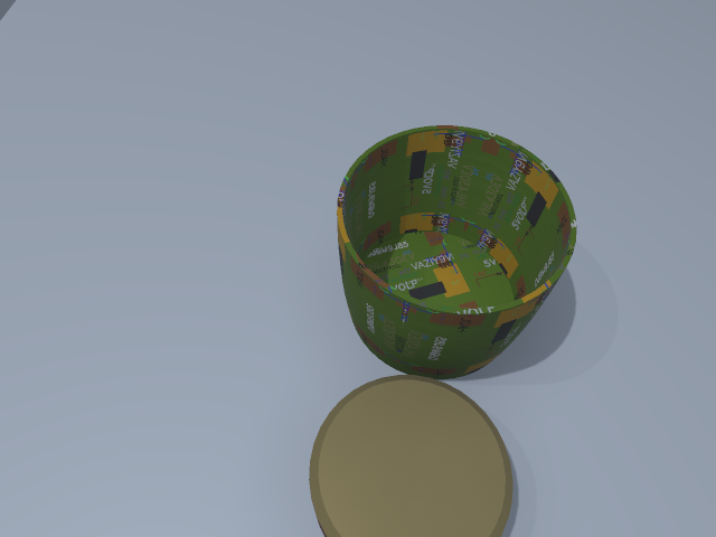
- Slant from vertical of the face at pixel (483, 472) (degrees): 90
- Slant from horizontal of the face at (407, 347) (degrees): 86
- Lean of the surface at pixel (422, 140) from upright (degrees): 0
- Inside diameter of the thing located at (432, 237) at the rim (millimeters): 99
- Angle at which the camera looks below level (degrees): 57
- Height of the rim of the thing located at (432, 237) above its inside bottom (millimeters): 77
